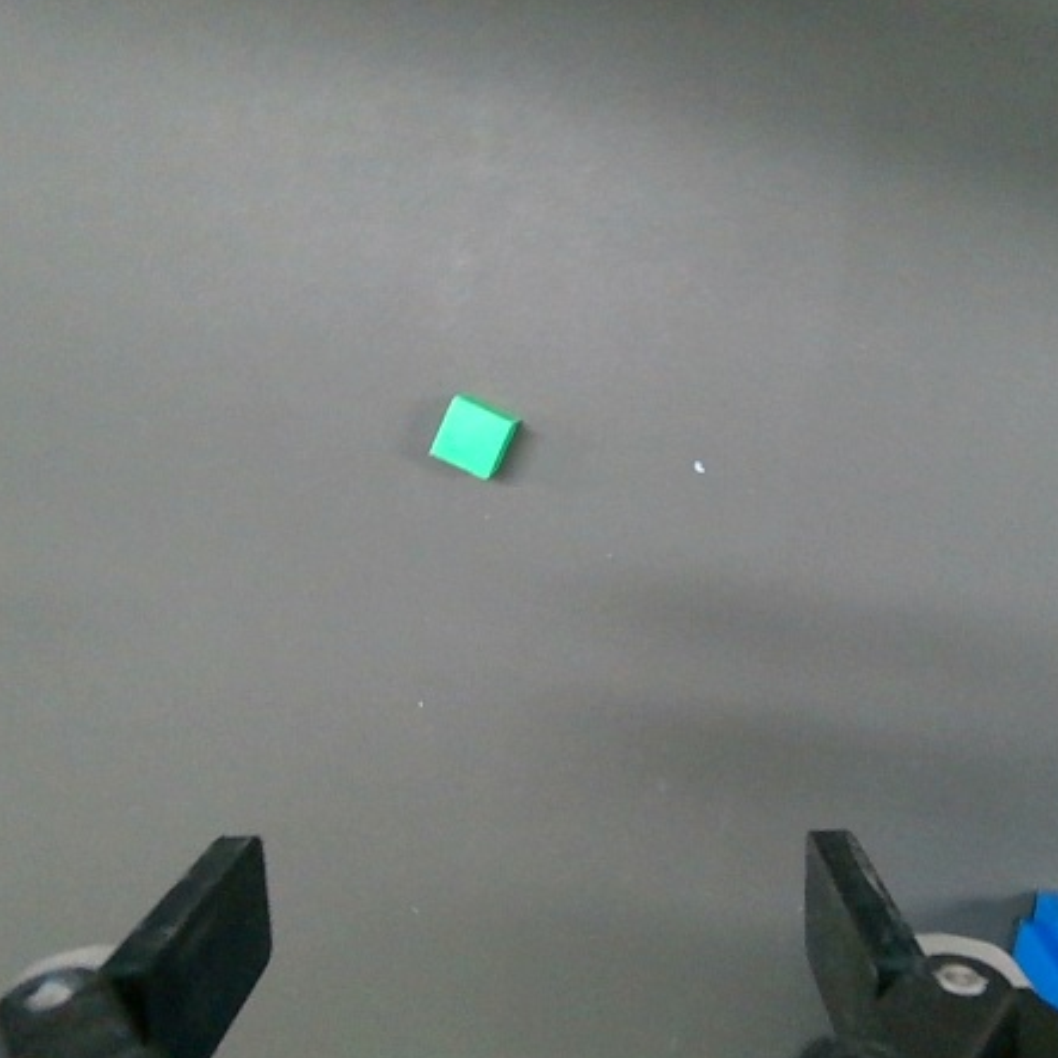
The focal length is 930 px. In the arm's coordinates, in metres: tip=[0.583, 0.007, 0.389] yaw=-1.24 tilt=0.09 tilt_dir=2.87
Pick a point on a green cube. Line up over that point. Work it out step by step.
Green cube: pixel (474, 435)
Where the gripper would land: (615, 541)
Error right in the image ~ -0.077 m
Error up in the image ~ 0.065 m
Image right, in the arm's axes = (cos(yaw), sin(yaw)) = (cos(-1.24), sin(-1.24)) = (0.325, -0.946)
Image up, in the arm's axes = (-sin(yaw), cos(yaw)) = (0.946, 0.325)
Move = error right * image right + error up * image up = -0.077 * (0.325, -0.946) + 0.065 * (0.946, 0.325) = (0.036, 0.094) m
New position = tip + move = (0.583, 0.007) + (0.036, 0.094) = (0.619, 0.101) m
Distance to move = sqrt(0.036**2 + 0.094**2) = 0.101 m
Already lined up (within 0.02 m)? 0.101 >= 0.02, so no
